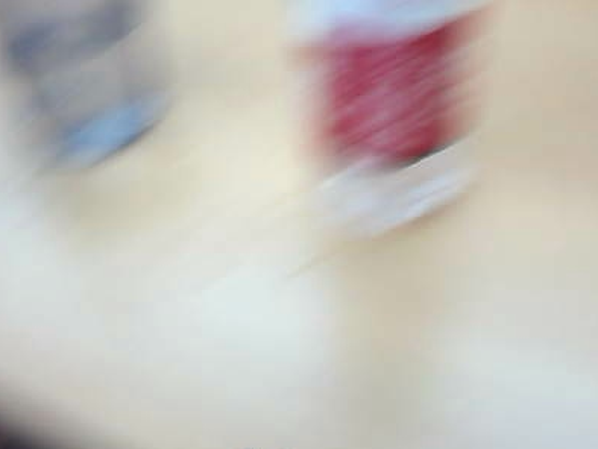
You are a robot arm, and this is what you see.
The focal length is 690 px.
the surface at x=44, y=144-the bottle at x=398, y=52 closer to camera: The bottle at x=398, y=52.
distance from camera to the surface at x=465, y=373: 230 mm.
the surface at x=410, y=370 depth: 234 mm.
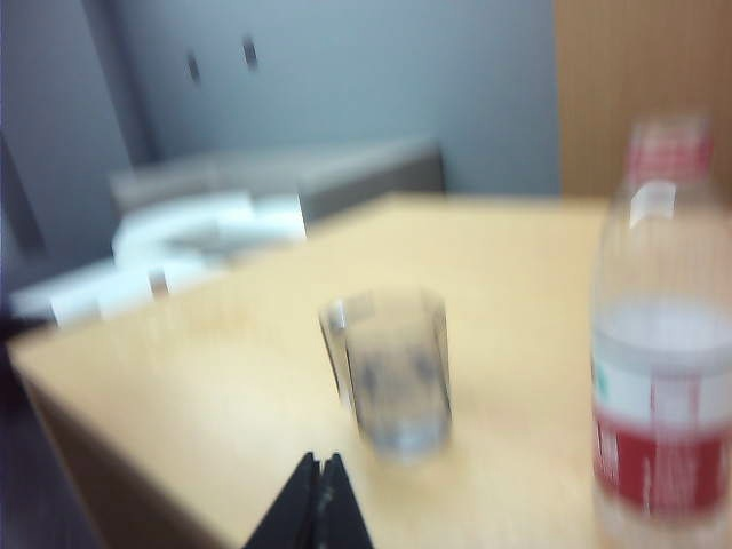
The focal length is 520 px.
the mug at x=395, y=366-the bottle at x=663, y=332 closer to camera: The bottle.
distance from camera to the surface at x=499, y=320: 567 mm.
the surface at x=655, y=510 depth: 252 mm.
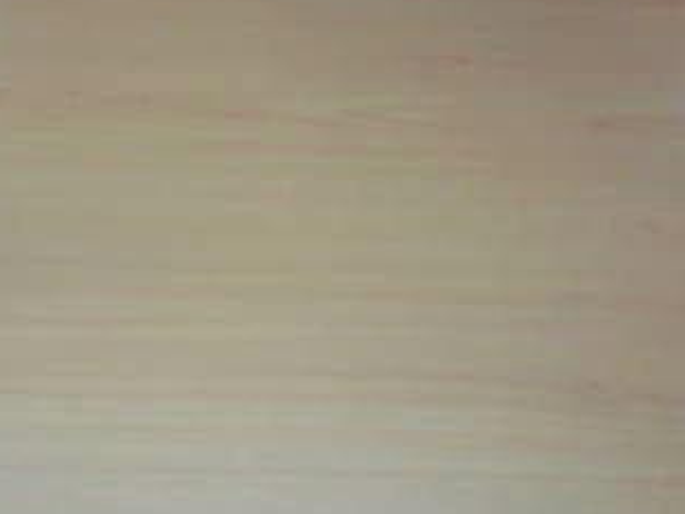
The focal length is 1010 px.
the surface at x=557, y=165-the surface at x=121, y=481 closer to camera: The surface at x=121, y=481.
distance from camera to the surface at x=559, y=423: 318 mm.
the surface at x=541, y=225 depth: 425 mm.
